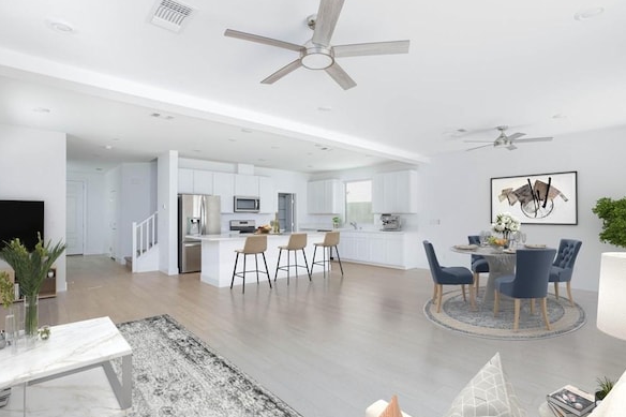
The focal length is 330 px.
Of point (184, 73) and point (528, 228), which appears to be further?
point (528, 228)

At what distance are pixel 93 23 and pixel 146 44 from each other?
0.38 meters

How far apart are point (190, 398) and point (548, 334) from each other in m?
3.51

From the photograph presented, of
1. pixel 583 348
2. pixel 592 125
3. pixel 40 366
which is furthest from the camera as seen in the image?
pixel 592 125

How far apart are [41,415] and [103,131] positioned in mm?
4695

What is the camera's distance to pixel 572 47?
2.82 metres

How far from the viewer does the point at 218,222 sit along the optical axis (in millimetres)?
7948

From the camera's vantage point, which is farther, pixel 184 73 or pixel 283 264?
pixel 283 264

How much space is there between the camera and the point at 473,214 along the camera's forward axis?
699 cm

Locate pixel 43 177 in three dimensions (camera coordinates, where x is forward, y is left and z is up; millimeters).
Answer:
(5484, 4327, 497)

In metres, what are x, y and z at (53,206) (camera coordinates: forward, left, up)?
(5.56, 4.24, 0.03)

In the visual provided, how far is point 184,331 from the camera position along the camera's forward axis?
361cm

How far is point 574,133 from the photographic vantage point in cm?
564

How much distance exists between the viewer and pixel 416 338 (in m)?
3.40

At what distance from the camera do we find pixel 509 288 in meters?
3.60

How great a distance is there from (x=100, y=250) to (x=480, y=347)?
11412mm

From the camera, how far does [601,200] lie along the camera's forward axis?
496cm

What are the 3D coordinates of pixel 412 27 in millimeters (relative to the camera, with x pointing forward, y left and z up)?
(2555, -763, 1389)

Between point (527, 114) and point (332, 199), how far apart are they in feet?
19.0

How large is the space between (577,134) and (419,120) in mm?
3047

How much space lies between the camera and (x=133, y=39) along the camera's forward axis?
109 inches

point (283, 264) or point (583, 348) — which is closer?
point (583, 348)

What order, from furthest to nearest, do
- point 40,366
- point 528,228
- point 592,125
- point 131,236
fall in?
point 131,236 → point 528,228 → point 592,125 → point 40,366
